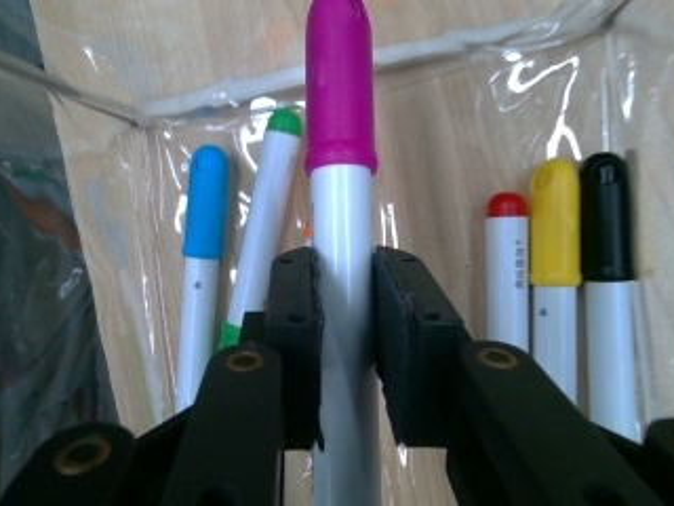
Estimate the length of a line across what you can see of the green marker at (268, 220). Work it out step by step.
Actual span ≈ 1.5 cm
Edge pixels: (249, 216), (284, 224)
Span in pixels = √((284 - 249)² + (224 - 216)²) = 36 px
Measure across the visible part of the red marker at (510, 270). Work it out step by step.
Actual span ≈ 1.4 cm
Edge pixels: (488, 271), (528, 270)
Span in pixels = √((528 - 488)² + (271 - 270)²) = 40 px
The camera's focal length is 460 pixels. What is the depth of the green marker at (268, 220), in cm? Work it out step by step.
Depth = focal length · actual span / span in pixels = 460 · 1.5 / 36 = 19.2 cm
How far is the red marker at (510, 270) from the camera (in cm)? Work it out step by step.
Depth = focal length · actual span / span in pixels = 460 · 1.4 / 40 = 16.1 cm
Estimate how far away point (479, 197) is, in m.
0.186
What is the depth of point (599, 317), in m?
0.165
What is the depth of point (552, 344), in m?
0.168
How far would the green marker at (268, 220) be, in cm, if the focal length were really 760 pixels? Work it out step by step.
Depth = focal length · actual span / span in pixels = 760 · 1.5 / 36 = 31.7 cm
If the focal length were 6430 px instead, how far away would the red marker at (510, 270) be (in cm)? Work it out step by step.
Depth = focal length · actual span / span in pixels = 6430 · 1.4 / 40 = 225.1 cm
